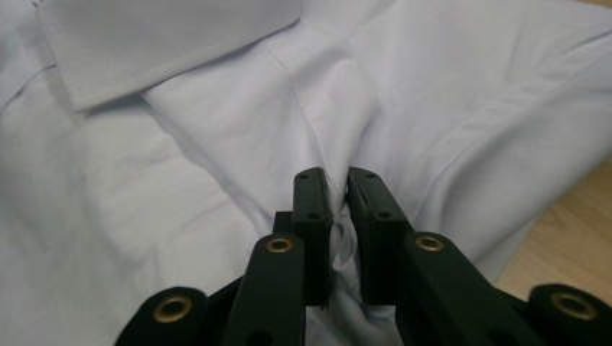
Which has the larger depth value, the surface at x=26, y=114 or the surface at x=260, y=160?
the surface at x=26, y=114

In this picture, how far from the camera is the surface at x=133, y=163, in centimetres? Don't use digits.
twelve centimetres

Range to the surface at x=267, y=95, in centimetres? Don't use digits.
thirteen centimetres

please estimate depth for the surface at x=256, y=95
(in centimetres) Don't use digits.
thirteen centimetres

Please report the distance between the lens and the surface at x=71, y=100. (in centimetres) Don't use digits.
fourteen centimetres

